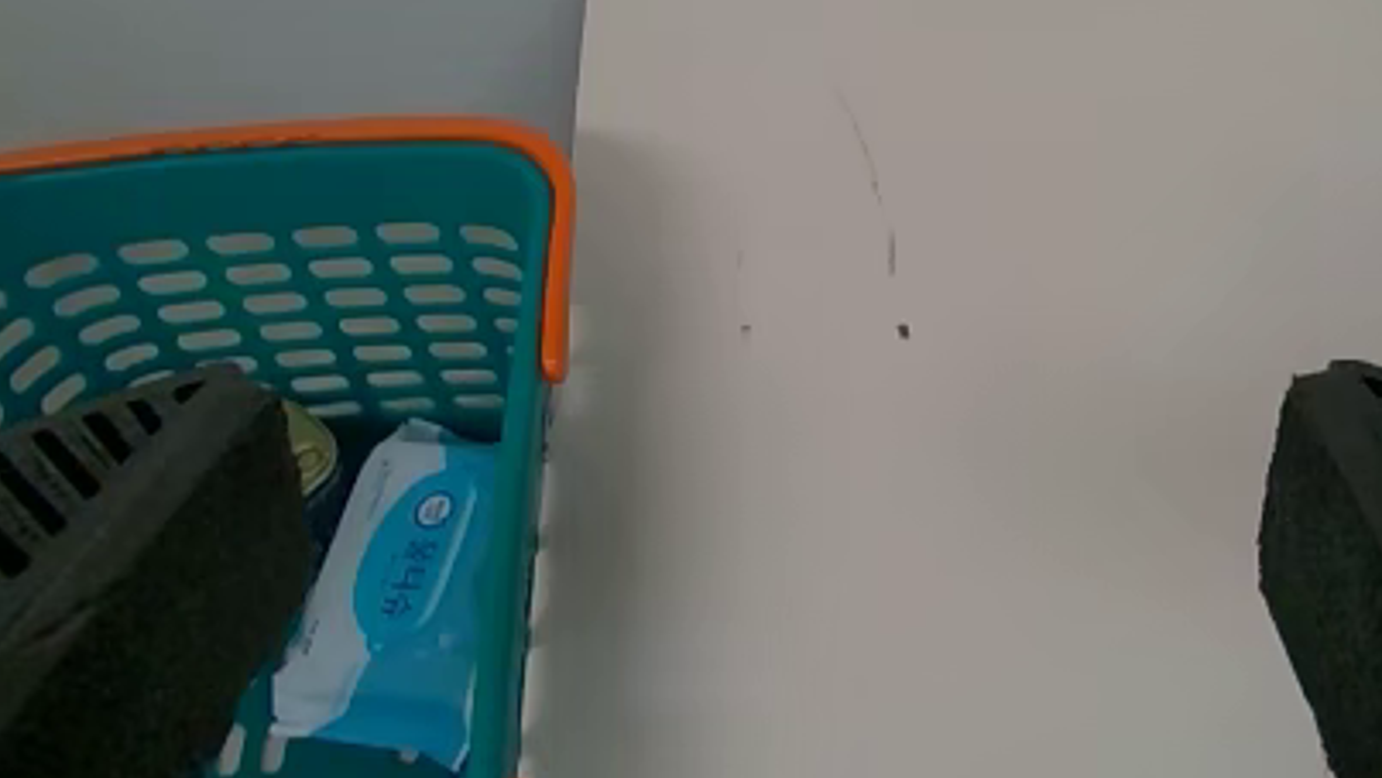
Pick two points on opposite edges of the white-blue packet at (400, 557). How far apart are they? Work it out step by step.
Real size ≈ 13.3 cm
Edges: (363, 746), (426, 426)
Size in pixels = √((426 - 363)² + (746 - 426)²) = 326 px
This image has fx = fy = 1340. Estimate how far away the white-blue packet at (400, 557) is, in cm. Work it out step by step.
Distance = focal length × real size / size in pixels = 1340 × 13.3 / 326 = 54.7 cm
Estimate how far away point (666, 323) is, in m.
0.493
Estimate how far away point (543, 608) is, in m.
0.432
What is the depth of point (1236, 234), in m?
0.511
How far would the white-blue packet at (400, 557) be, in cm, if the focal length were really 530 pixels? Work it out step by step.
Distance = focal length × real size / size in pixels = 530 × 13.3 / 326 = 21.6 cm
